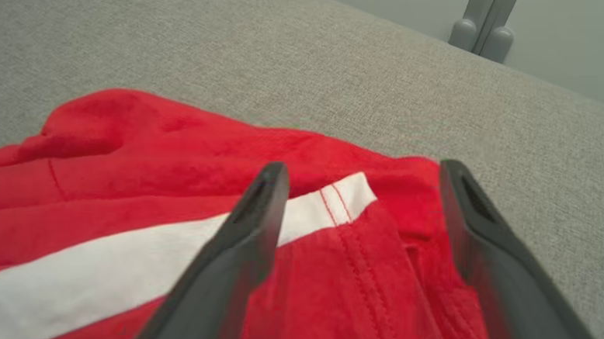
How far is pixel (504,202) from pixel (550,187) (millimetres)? 38
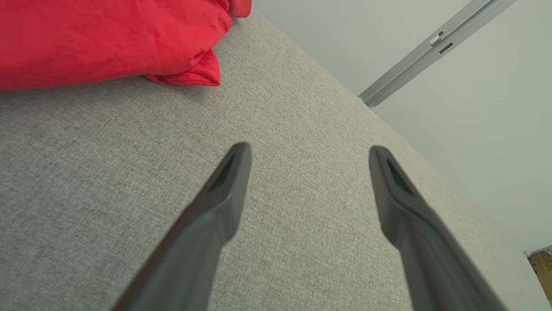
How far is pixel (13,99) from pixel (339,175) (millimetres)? 240
